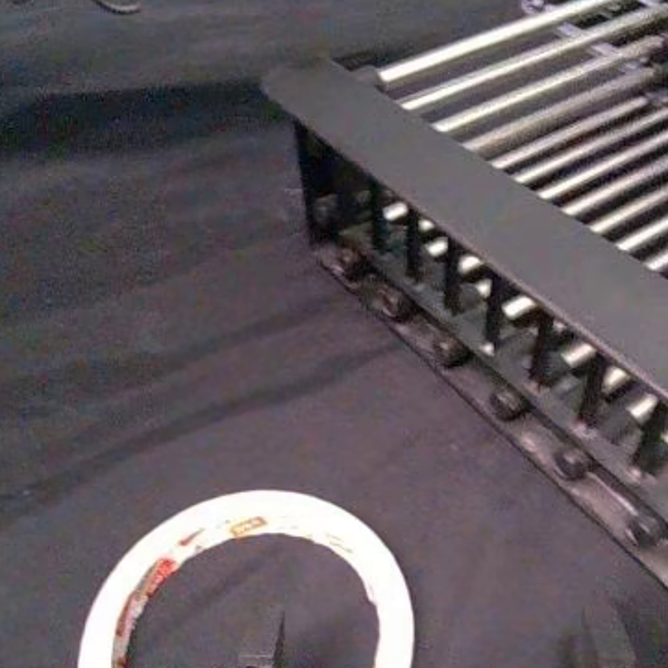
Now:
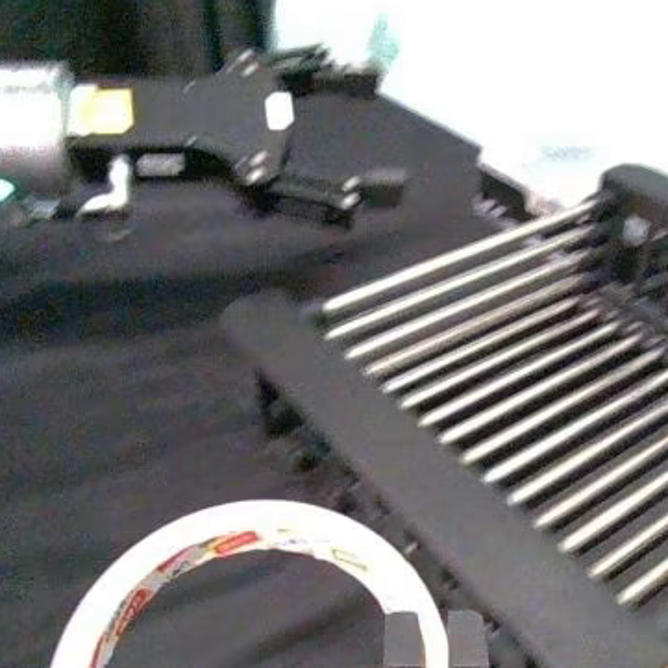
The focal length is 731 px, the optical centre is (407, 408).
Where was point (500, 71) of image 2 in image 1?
out of view
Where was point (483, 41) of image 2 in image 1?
out of view
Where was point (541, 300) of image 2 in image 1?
[610, 95]
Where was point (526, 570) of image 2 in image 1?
[663, 327]
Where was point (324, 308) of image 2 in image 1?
[381, 76]
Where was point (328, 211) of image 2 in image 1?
out of view
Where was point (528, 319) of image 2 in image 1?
[594, 118]
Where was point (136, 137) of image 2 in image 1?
out of view
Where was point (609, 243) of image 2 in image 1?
out of view
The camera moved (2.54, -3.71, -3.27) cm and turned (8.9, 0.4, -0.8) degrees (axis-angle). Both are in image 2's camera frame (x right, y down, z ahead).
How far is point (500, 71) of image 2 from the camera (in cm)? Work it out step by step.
Match in image 1: out of view, so can't triangulate
Depth ≈ 63.8 cm
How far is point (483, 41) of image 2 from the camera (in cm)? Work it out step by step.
Match in image 1: out of view, so can't triangulate
Depth ≈ 64.5 cm
